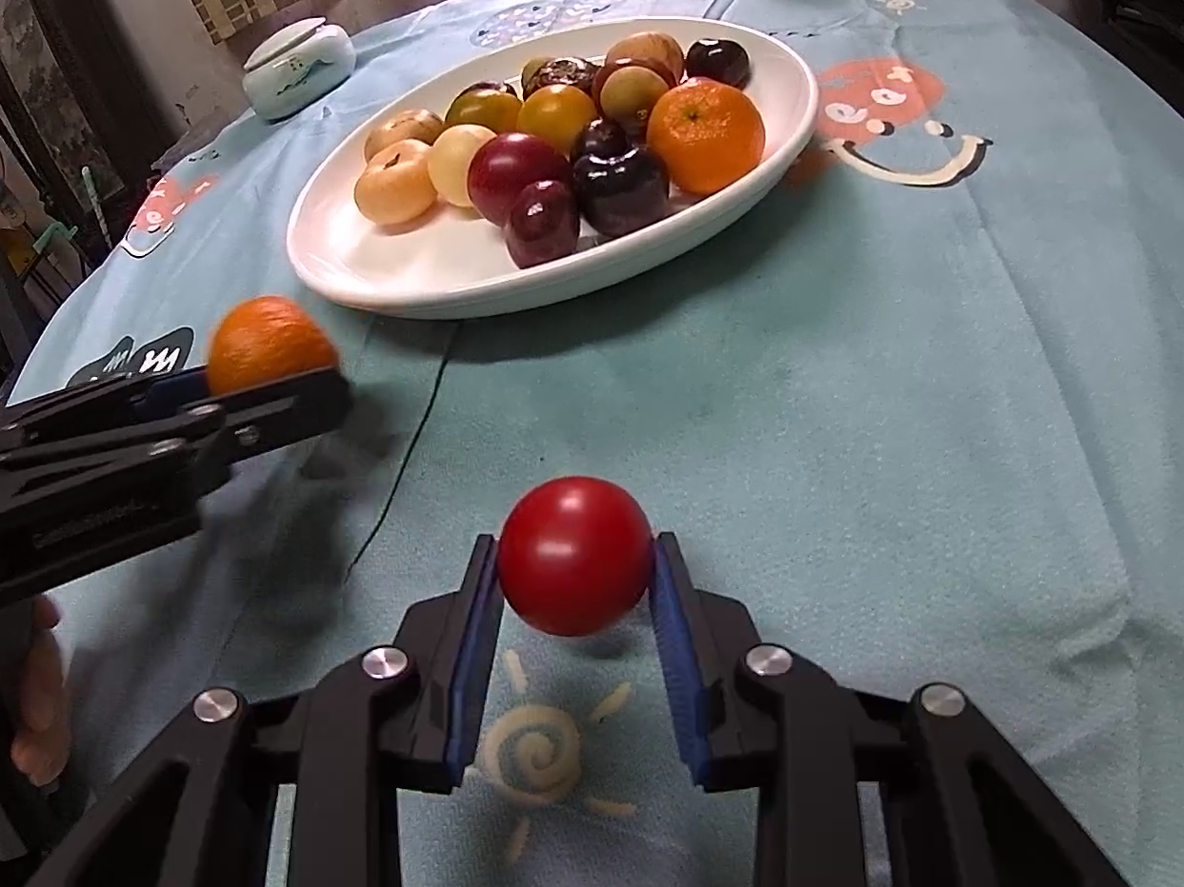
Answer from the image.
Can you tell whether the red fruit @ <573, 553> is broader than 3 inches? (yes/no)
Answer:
no
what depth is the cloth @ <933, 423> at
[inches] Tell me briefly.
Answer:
The estimated depth of the cloth @ <933, 423> from the camera is 5.4 inches.
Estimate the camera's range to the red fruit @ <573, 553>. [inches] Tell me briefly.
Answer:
The distance between the lens and the red fruit @ <573, 553> is 4.1 inches.
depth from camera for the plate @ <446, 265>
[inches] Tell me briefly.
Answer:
In camera coordinates, the plate @ <446, 265> has a depth of 9.2 inches.
